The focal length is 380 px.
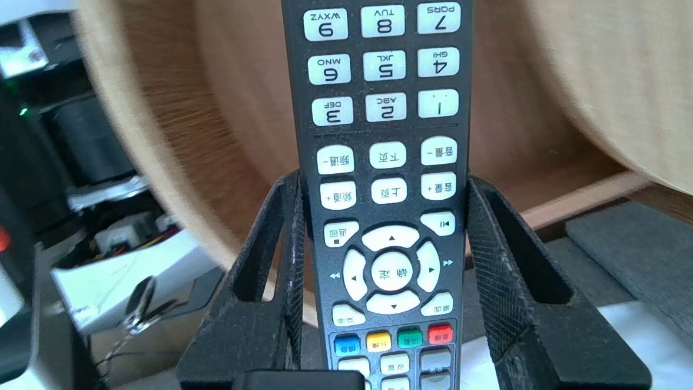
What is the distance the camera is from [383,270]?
113mm

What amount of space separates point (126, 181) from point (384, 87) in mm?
624

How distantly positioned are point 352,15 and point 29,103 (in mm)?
699

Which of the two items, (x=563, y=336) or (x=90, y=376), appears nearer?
(x=563, y=336)

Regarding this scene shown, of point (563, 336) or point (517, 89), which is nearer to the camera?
point (563, 336)

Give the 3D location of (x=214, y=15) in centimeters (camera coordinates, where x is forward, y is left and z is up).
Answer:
(26.9, 9.3, 12.7)

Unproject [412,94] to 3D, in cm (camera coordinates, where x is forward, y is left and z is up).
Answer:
(10.2, -1.8, 2.7)

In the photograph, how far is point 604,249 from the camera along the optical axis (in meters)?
0.62

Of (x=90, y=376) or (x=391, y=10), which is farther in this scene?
(x=90, y=376)

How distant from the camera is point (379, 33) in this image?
96 millimetres

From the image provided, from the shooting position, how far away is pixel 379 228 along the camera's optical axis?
11.0 centimetres

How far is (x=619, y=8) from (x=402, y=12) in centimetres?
14.6

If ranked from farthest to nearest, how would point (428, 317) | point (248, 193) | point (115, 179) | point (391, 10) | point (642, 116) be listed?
point (115, 179) > point (248, 193) > point (642, 116) > point (428, 317) > point (391, 10)

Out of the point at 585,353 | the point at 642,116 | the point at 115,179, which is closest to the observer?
the point at 585,353

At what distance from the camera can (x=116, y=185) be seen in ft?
2.00

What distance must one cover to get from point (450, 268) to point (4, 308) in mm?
299

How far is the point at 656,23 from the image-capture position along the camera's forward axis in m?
0.18

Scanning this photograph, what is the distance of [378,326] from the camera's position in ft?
0.39

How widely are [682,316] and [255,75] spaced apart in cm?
54.4

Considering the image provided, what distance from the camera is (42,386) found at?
0.26m

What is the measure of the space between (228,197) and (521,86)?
224 millimetres

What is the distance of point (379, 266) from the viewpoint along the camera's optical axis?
0.11 meters

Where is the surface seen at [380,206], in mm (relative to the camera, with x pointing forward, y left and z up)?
(109, -10, -3)
